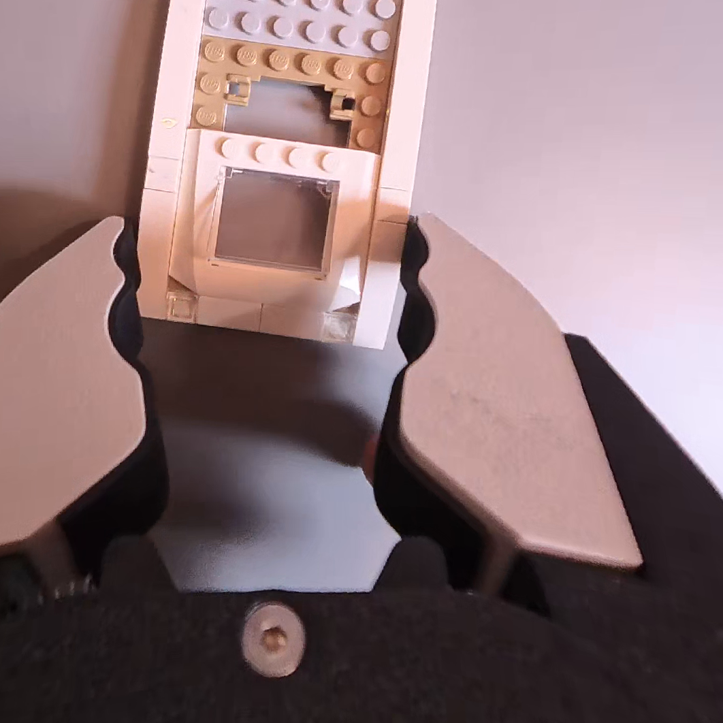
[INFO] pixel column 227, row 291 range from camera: 5.2 in
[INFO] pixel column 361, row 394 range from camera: 6.0 in
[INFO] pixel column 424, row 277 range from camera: 4.1 in
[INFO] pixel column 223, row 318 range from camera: 5.3 in
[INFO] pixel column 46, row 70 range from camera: 4.7 in
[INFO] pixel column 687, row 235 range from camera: 6.2 in
